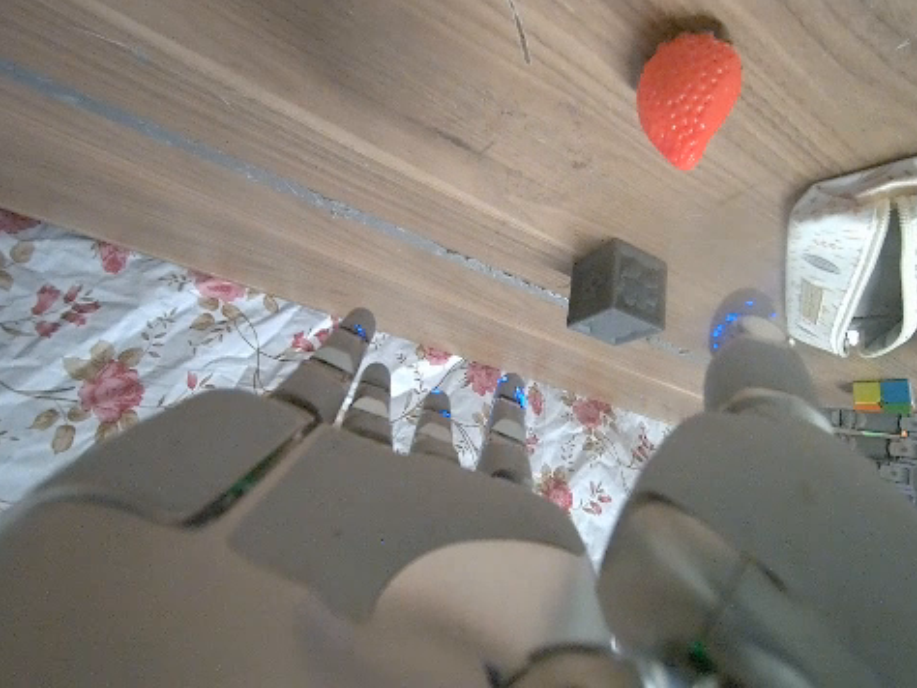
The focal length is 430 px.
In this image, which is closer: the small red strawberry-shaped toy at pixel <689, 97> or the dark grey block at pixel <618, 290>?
The small red strawberry-shaped toy
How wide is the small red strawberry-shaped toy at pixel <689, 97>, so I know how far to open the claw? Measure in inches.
1.5 inches
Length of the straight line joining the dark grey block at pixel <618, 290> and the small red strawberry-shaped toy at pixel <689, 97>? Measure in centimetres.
15.1 centimetres
